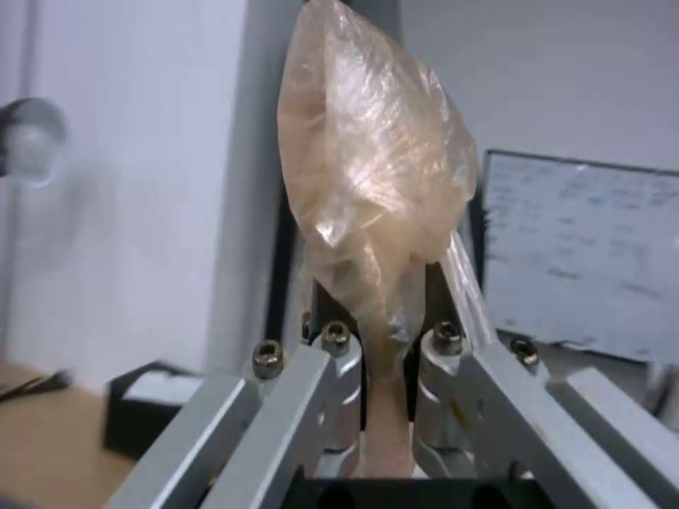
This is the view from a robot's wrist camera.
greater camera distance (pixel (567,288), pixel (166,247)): pixel (567,288)
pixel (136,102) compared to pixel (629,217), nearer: pixel (136,102)
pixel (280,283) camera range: 0.814 meters
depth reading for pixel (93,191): 0.771 meters
